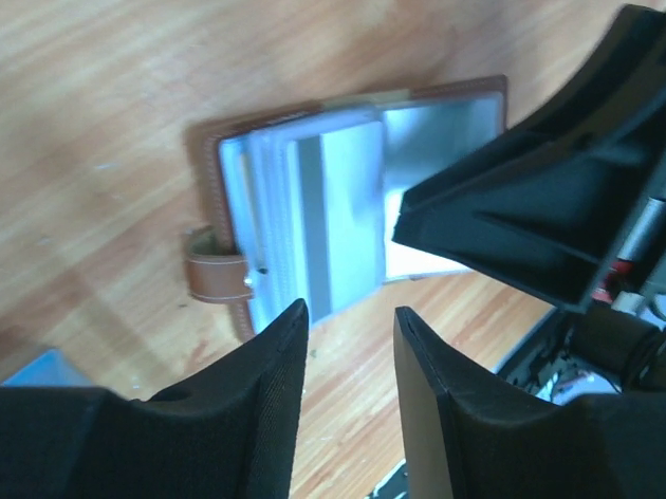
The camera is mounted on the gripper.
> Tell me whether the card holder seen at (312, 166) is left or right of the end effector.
Left
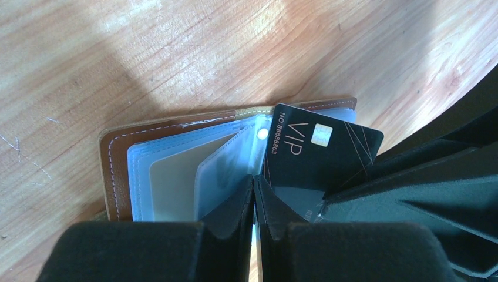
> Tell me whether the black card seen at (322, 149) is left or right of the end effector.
Right
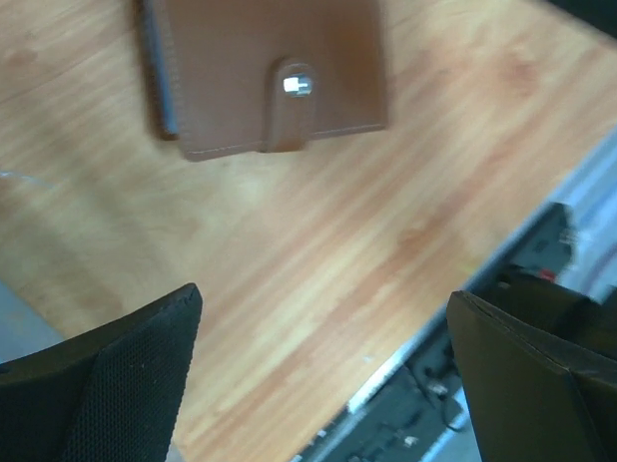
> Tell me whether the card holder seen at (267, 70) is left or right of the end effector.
Left
